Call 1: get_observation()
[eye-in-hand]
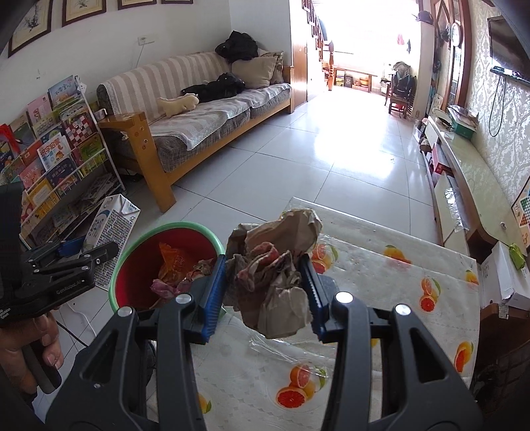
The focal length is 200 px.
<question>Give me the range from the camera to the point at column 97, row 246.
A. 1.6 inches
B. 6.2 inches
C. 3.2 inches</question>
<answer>B</answer>
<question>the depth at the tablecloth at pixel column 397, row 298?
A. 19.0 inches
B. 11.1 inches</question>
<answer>B</answer>
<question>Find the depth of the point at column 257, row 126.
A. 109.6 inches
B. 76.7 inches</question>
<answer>B</answer>
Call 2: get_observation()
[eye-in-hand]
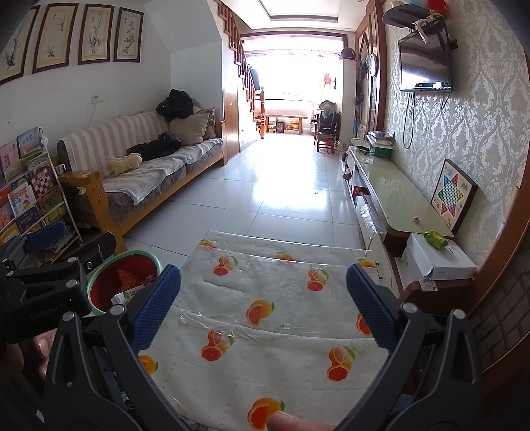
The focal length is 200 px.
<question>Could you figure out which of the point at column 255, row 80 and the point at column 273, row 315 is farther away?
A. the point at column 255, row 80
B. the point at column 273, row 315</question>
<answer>A</answer>
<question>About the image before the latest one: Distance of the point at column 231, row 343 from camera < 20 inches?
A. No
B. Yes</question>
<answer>B</answer>
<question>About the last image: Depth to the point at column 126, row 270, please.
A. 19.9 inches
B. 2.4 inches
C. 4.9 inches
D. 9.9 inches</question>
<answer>A</answer>
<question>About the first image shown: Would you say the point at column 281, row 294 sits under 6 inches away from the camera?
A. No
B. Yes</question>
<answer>B</answer>
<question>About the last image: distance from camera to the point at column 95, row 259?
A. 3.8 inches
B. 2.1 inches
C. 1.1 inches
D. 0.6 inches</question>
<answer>A</answer>
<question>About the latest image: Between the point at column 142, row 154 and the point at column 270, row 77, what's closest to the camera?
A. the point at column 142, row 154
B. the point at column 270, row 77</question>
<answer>A</answer>
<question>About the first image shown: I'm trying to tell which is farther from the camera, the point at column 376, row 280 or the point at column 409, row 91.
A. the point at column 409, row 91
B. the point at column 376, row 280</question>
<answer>A</answer>
